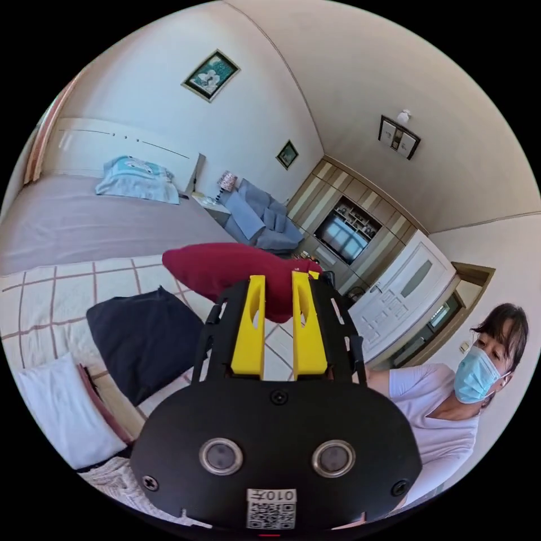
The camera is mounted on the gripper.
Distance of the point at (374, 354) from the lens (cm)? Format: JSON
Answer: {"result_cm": 208.9}
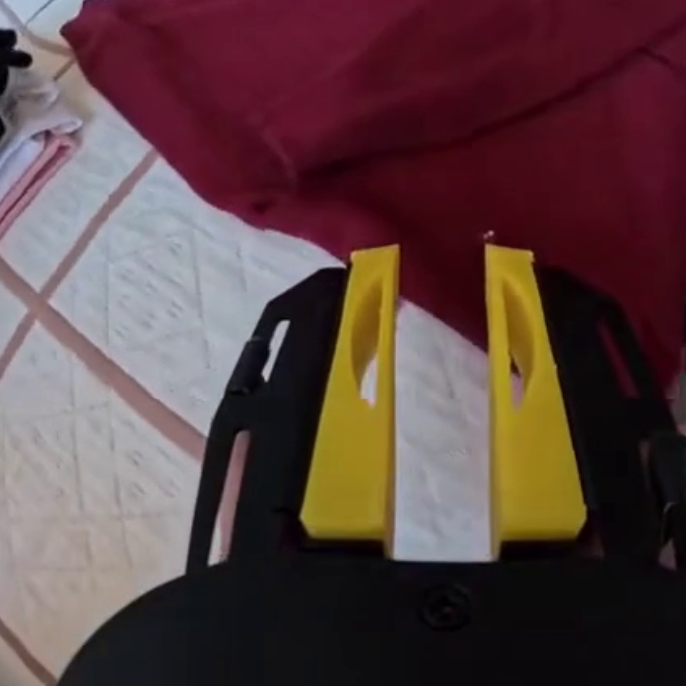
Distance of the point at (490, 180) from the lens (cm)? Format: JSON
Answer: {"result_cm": 23.2}
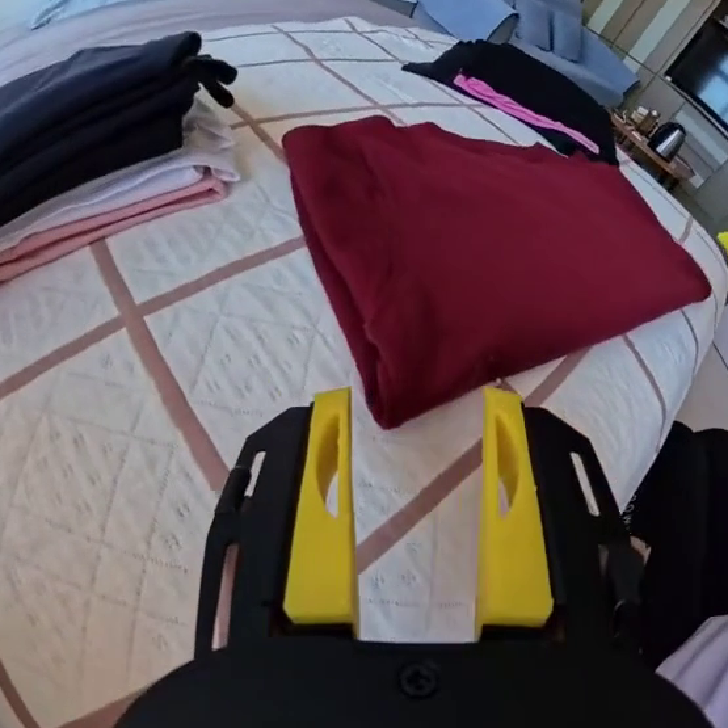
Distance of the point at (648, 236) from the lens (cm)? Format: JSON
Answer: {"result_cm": 41.1}
